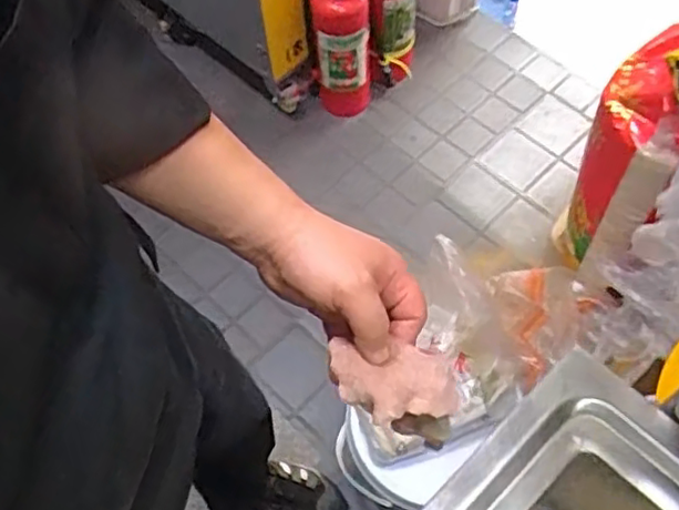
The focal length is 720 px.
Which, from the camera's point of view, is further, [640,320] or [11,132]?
[640,320]

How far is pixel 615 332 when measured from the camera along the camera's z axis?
117.6 centimetres

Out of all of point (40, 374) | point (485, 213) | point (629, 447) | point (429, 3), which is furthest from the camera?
point (429, 3)

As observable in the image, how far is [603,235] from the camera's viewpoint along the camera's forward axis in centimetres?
140.7

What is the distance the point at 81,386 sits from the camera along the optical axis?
0.338 meters

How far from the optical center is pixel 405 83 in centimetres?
194.7

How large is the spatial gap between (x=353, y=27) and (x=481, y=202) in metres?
0.525

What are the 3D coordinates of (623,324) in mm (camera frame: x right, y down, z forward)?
(456, 112, 1159)

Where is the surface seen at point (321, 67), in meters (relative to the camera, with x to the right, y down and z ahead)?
(-0.045, -0.476, 1.833)

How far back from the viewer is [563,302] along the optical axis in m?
1.472

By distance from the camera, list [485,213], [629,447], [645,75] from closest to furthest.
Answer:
[629,447] → [645,75] → [485,213]

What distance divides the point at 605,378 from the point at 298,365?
980 mm

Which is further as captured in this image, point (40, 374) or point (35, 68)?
point (40, 374)

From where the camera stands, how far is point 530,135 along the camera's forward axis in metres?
1.868

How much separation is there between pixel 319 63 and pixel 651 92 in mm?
865

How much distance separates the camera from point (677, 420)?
0.688 meters

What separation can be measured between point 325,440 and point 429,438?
1.029 metres

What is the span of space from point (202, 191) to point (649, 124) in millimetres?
944

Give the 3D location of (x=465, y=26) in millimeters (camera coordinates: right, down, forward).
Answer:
(347, -629, 1996)

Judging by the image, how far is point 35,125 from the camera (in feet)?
0.909

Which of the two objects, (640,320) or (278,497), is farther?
(278,497)

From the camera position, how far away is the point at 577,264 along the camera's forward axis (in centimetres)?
147.9

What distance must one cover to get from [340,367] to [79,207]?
0.244 m
